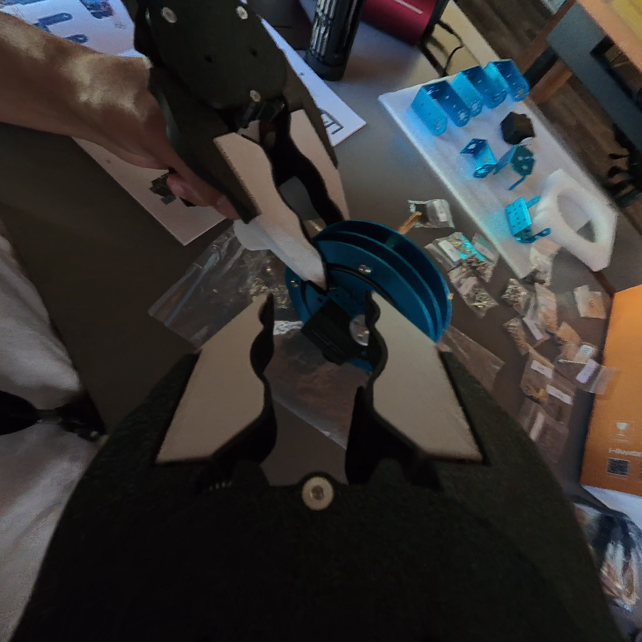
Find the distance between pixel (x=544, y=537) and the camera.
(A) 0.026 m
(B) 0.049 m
B

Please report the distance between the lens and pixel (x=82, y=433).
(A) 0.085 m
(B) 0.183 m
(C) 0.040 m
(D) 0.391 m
B

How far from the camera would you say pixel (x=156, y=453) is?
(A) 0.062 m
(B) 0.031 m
A

